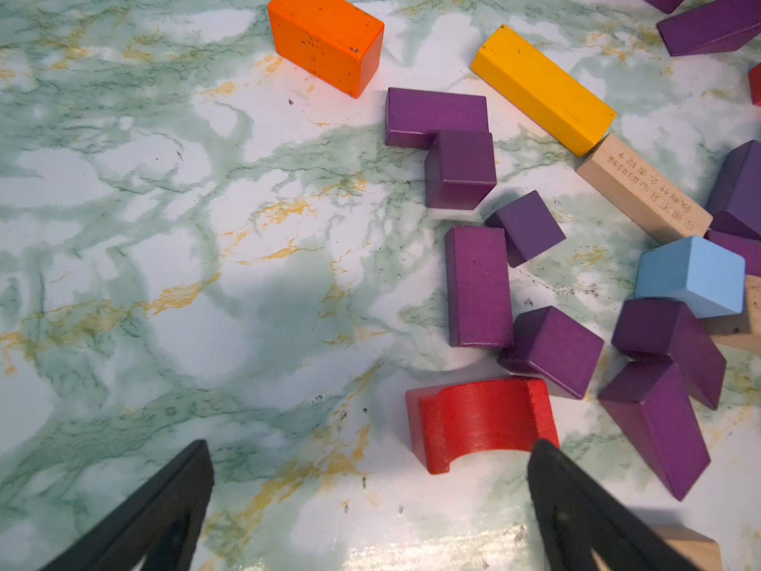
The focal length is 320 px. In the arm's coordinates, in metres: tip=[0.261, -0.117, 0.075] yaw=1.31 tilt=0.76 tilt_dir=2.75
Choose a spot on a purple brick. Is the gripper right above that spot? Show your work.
Purple brick: at (646, 402)
Spot straight below the gripper: (347, 423)
Offset right in the picture ≈ 0.135 m
Offset up in the picture ≈ 0.009 m
Picture right, in the arm's axes = (cos(yaw), sin(yaw)) = (cos(1.31), sin(1.31)) = (0.258, 0.966)
Picture up, in the arm's axes = (-sin(yaw), cos(yaw)) = (-0.966, 0.258)
Move = offset right × picture right + offset up × picture up = 0.135 × (0.258, 0.966) + 0.009 × (-0.966, 0.258) = (0.026, 0.133) m
Goal = tip + move = (0.261, -0.117) + (0.026, 0.133) = (0.287, 0.016) m
Length of the move = √(0.026² + 0.133²) = 0.136 m
Lined up (within 0.02 m)? 0.136 ≥ 0.02, so no
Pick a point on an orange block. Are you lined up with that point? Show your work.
Orange block: at (327, 35)
Spot straight below the gripper: (347, 423)
Offset right in the picture ≈ -0.016 m
Offset up in the picture ≈ 0.186 m
Picture right, in the arm's axes = (cos(yaw), sin(yaw)) = (cos(1.31), sin(1.31)) = (0.258, 0.966)
Picture up, in the arm's axes = (-sin(yaw), cos(yaw)) = (-0.966, 0.258)
Move = offset right × picture right + offset up × picture up = -0.016 × (0.258, 0.966) + 0.186 × (-0.966, 0.258) = (-0.184, 0.033) m
Goal = tip + move = (0.261, -0.117) + (-0.184, 0.033) = (0.077, -0.084) m
Length of the move = √((-0.184)² + 0.033²) = 0.187 m
Lined up (within 0.02 m)? 0.187 ≥ 0.02, so no
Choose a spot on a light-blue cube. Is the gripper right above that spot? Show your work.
Light-blue cube: at (688, 271)
Spot straight below the gripper: (347, 423)
Offset right in the picture ≈ 0.169 m
Offset up in the picture ≈ 0.068 m
Picture right, in the arm's axes = (cos(yaw), sin(yaw)) = (cos(1.31), sin(1.31)) = (0.258, 0.966)
Picture up, in the arm's axes = (-sin(yaw), cos(yaw)) = (-0.966, 0.258)
Move = offset right × picture right + offset up × picture up = 0.169 × (0.258, 0.966) + 0.068 × (-0.966, 0.258) = (-0.022, 0.181) m
Goal = tip + move = (0.261, -0.117) + (-0.022, 0.181) = (0.239, 0.064) m
Length of the move = √((-0.022)² + 0.181²) = 0.182 m
Lined up (within 0.02 m)? 0.182 ≥ 0.02, so no
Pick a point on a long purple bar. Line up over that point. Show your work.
Long purple bar: at (420, 112)
Spot straight below the gripper: (347, 423)
Offset right in the picture ≈ 0.040 m
Offset up in the picture ≈ 0.158 m
Picture right, in the arm's axes = (cos(yaw), sin(yaw)) = (cos(1.31), sin(1.31)) = (0.258, 0.966)
Picture up, in the arm's axes = (-sin(yaw), cos(yaw)) = (-0.966, 0.258)
Move = offset right × picture right + offset up × picture up = 0.040 × (0.258, 0.966) + 0.158 × (-0.966, 0.258) = (-0.142, 0.079) m
Goal = tip + move = (0.261, -0.117) + (-0.142, 0.079) = (0.119, -0.038) m
Length of the move = √((-0.142)² + 0.079²) = 0.162 m
Lined up already (within 0.02 m)? 0.162 ≥ 0.02, so no
